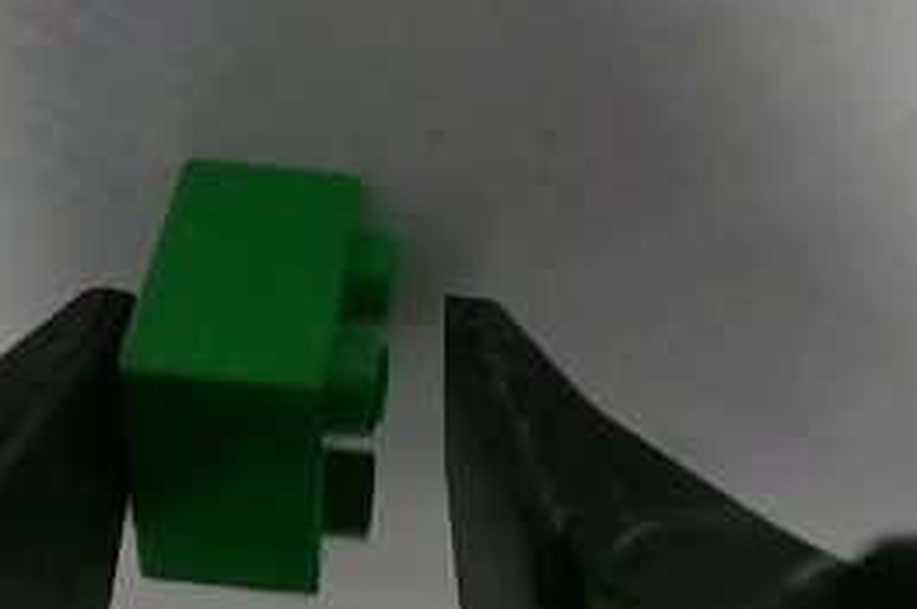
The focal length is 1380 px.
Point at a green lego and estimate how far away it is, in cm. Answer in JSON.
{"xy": [250, 421], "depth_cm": 12.7}
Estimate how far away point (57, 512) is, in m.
0.11
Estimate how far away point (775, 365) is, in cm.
15.7
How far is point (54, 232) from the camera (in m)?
0.16
